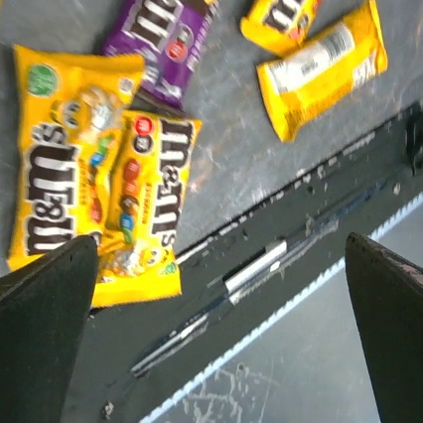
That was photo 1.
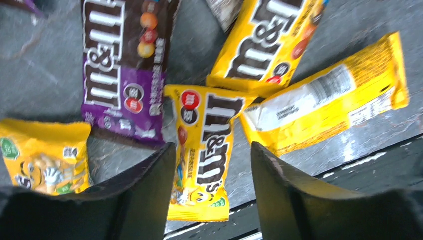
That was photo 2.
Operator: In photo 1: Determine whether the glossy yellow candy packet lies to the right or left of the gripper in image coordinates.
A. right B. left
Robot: A
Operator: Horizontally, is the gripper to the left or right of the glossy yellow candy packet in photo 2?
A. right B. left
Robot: B
